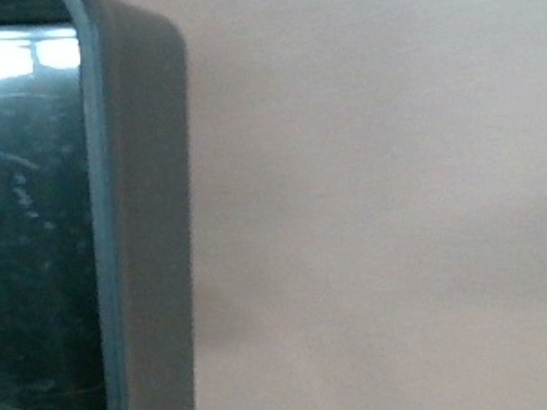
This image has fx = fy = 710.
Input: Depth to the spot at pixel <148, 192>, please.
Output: It's about 14.0 cm away.
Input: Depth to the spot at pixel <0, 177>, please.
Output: It's about 20.5 cm away.
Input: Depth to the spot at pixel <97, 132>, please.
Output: It's about 11.2 cm away.
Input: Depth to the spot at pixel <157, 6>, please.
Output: It's about 25.9 cm away.
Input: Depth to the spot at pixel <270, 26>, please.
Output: It's about 26.5 cm away.
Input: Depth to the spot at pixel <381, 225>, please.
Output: It's about 29.0 cm away.
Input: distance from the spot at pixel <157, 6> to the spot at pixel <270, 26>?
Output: They're about 4.2 cm apart.
